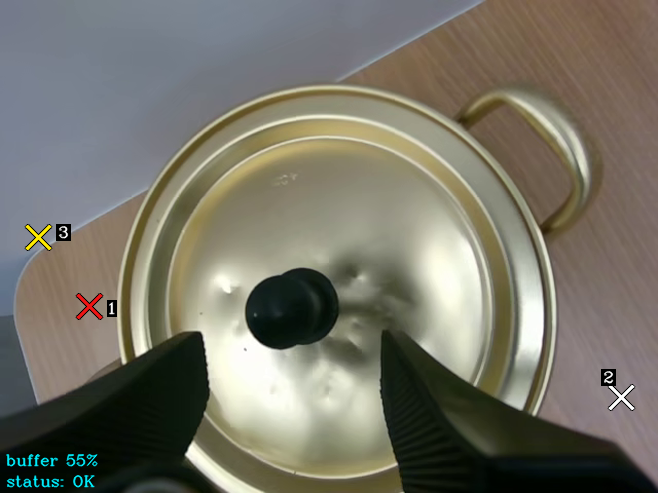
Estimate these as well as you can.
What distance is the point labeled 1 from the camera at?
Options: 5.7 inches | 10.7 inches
10.7 inches
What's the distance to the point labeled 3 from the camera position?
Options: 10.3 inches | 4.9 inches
10.3 inches
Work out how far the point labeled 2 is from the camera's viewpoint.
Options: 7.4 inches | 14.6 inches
7.4 inches
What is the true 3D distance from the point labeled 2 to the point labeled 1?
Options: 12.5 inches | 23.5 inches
12.5 inches
